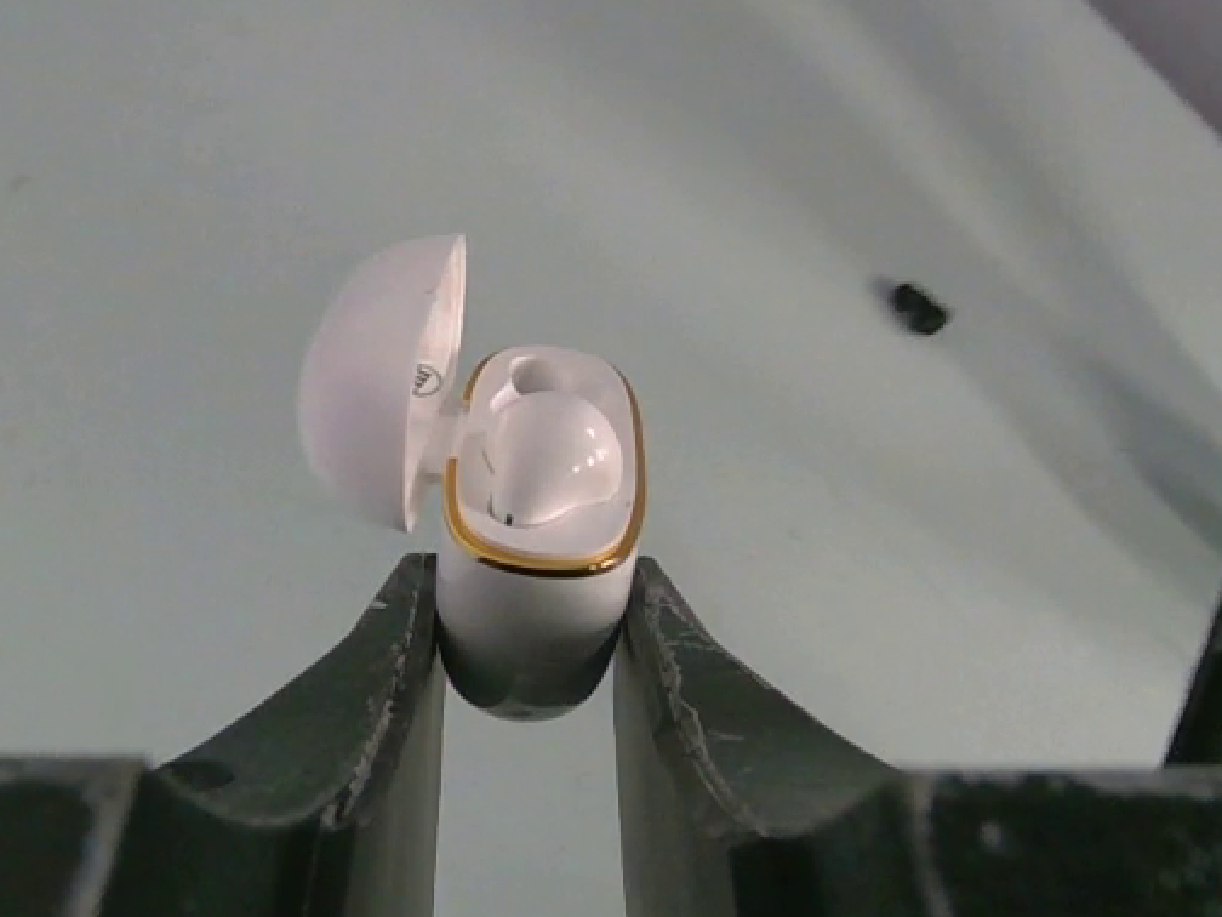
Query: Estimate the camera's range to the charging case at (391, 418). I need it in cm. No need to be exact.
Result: 11 centimeters
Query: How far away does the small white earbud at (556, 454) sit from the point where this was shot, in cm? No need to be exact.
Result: 11 centimeters
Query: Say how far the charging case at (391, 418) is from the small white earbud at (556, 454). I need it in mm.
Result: 18 millimeters
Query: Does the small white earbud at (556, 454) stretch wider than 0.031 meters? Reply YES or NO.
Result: NO
